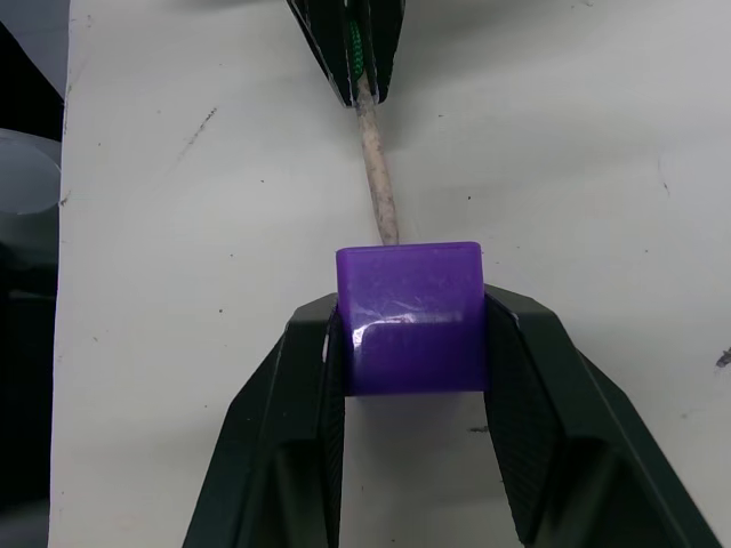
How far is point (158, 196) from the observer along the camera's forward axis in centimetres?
12.5

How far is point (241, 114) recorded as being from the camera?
0.133 m

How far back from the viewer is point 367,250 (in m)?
0.086

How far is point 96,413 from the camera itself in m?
0.107

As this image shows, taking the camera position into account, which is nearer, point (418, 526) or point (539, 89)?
point (418, 526)

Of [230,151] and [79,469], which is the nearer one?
[79,469]

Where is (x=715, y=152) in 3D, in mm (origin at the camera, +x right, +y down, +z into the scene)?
(96, -32, 121)

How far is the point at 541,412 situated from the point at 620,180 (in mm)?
85

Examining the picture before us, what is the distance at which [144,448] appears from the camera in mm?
104

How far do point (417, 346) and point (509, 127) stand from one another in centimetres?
7.7

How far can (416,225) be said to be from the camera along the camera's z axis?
0.118 metres

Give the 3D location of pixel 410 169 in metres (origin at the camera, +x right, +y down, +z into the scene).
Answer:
(0.012, -0.028, 0.123)

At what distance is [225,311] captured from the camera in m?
0.113

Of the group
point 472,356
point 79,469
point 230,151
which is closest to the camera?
point 472,356

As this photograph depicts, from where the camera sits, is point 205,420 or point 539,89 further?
point 539,89

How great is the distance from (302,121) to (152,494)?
0.339 feet

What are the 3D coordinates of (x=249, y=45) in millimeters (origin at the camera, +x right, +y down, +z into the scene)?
(-37, -72, 141)

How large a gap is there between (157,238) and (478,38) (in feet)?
0.366

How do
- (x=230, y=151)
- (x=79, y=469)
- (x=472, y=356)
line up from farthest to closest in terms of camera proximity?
1. (x=230, y=151)
2. (x=79, y=469)
3. (x=472, y=356)

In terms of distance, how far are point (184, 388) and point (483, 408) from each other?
70 mm

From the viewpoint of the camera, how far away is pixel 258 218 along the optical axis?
12.1 centimetres

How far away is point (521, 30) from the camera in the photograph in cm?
13.7

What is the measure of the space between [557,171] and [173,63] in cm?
12.1
